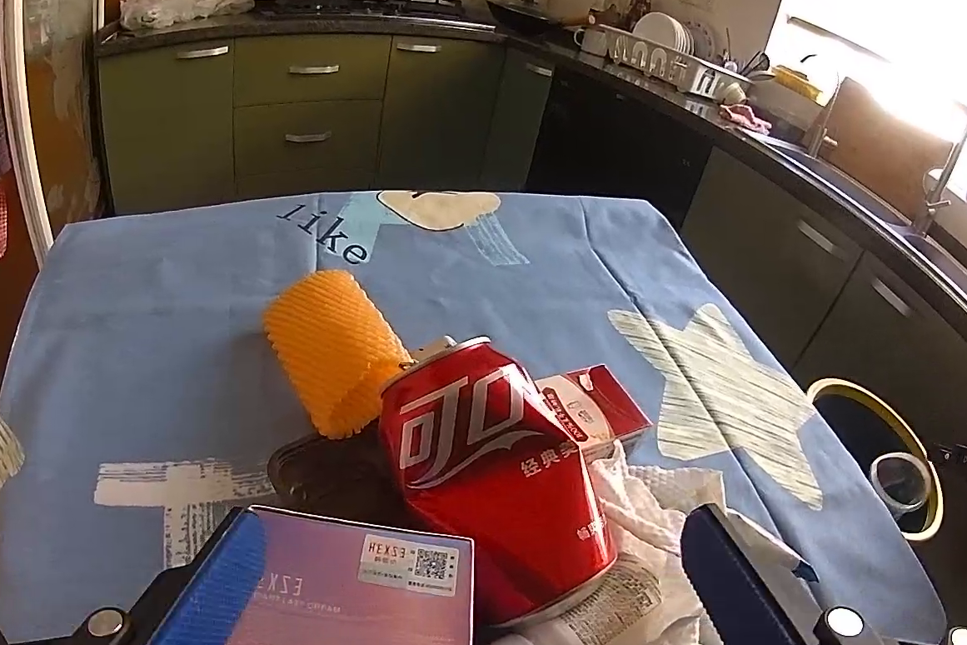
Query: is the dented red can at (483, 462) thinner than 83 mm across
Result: Yes.
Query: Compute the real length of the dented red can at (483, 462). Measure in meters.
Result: Along its longest axis, the dented red can at (483, 462) measures 0.107 m.
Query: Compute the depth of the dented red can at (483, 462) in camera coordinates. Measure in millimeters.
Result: In this image, the depth of the dented red can at (483, 462) is roughly 195 mm.
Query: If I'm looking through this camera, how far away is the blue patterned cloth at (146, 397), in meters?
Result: From the viewpoint of this photo, the blue patterned cloth at (146, 397) is 0.266 m away.
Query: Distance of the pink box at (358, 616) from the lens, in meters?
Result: The distance between the lens and the pink box at (358, 616) is 0.137 m.
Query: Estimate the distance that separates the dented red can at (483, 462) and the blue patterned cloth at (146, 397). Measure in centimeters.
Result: Between the dented red can at (483, 462) and the blue patterned cloth at (146, 397), the distance is 21.3 cm.
